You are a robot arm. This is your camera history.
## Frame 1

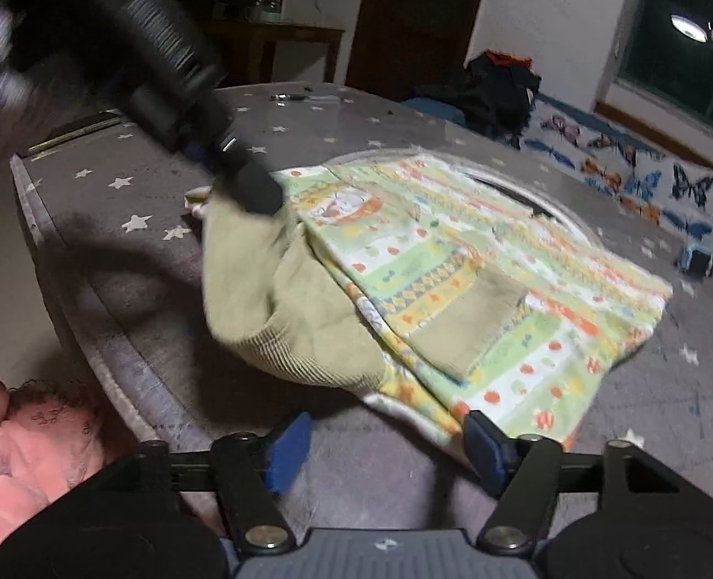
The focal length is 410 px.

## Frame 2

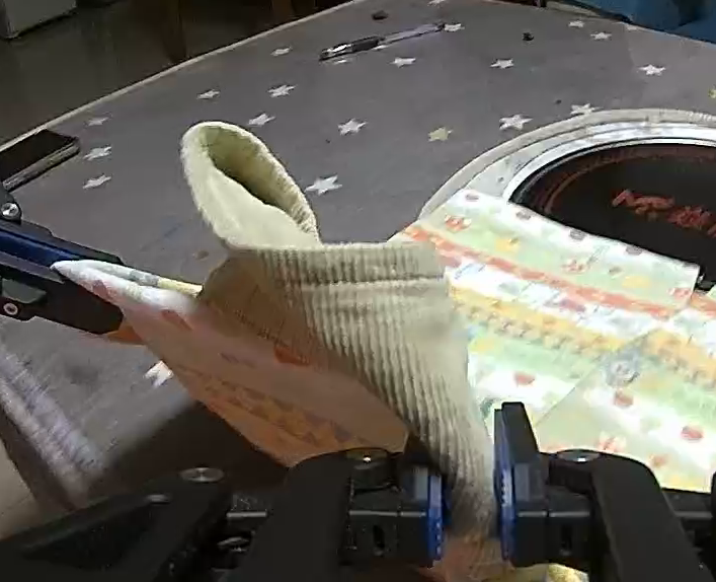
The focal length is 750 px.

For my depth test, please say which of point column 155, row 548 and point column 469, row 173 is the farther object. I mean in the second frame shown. Point column 469, row 173.
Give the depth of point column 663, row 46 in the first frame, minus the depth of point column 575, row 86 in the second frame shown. 1.12 meters.
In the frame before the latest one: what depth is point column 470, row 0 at Roughly 1.91 meters.
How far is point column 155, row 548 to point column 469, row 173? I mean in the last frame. Roughly 0.46 meters.
